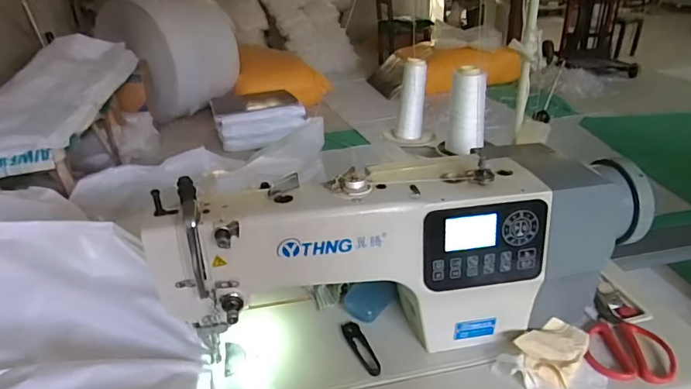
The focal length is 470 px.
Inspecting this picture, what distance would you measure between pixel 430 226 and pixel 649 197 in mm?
289

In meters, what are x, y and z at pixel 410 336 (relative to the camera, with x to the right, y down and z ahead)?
(0.089, 0.195, 0.650)

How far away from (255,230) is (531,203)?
31.6cm

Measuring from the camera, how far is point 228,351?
63.7 centimetres

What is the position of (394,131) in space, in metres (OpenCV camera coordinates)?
(0.112, -0.143, 1.077)

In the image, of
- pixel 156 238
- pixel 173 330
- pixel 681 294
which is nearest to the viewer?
pixel 156 238

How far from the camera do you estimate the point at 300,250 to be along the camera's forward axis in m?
0.53

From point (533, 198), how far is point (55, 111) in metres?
2.27

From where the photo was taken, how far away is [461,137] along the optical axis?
3.117ft

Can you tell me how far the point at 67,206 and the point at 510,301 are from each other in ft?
4.42

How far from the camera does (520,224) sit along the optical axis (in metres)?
0.55

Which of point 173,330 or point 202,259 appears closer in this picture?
point 202,259

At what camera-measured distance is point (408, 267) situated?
560mm

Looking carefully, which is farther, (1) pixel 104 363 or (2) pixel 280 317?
(2) pixel 280 317

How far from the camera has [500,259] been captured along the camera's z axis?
566 mm

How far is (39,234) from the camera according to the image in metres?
0.68

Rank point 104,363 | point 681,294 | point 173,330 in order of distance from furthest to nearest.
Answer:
1. point 681,294
2. point 173,330
3. point 104,363

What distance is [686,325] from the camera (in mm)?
1722

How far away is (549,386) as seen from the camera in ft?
1.87

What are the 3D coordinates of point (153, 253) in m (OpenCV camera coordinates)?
(-0.204, 0.063, 0.504)

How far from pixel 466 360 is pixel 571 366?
12.7 centimetres

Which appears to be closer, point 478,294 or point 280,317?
point 478,294

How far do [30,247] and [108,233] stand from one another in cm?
12.0
